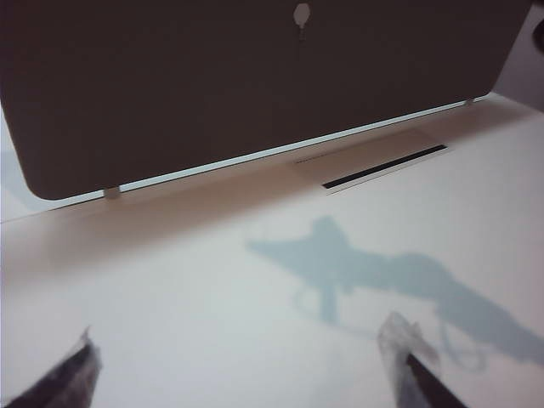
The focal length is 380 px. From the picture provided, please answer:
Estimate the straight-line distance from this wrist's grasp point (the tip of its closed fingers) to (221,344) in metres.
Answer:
0.336

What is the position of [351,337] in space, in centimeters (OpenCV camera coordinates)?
(8.1, 15.0, 43.5)

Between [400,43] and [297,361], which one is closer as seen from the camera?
[297,361]

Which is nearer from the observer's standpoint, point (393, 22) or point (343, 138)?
point (393, 22)

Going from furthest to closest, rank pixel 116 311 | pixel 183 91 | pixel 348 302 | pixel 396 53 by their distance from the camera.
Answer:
pixel 396 53, pixel 183 91, pixel 348 302, pixel 116 311

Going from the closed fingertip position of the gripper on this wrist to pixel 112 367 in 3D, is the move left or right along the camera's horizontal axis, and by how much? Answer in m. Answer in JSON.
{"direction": "left", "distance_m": 0.152}

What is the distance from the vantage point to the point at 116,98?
19.32 inches

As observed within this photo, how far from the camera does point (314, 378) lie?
0.391 meters

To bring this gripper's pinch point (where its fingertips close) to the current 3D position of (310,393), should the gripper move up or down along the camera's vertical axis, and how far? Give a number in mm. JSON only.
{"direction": "down", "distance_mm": 146}

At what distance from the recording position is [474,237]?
24.11 inches

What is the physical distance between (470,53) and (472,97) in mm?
160

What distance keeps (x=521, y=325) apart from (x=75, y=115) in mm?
606

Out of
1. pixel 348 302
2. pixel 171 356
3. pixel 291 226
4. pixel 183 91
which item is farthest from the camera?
pixel 291 226

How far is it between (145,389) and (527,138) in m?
1.016

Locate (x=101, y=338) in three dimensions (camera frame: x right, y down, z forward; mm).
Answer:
(-182, 137, 397)

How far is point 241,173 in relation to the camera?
26.61 inches

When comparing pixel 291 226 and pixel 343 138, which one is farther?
pixel 343 138

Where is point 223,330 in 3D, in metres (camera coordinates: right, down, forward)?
(-0.061, 0.137, 0.423)

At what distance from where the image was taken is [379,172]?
0.742 metres

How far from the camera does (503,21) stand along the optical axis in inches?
37.20

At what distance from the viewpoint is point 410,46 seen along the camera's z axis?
78.4cm

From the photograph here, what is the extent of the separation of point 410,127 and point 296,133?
34.7 centimetres

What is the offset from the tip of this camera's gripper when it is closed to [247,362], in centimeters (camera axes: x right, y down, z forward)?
(-2.3, 12.3, 30.1)

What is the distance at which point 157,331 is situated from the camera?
0.412 metres

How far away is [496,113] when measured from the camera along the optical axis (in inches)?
42.39

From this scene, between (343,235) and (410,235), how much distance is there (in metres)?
0.108

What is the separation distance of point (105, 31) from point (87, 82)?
64 millimetres
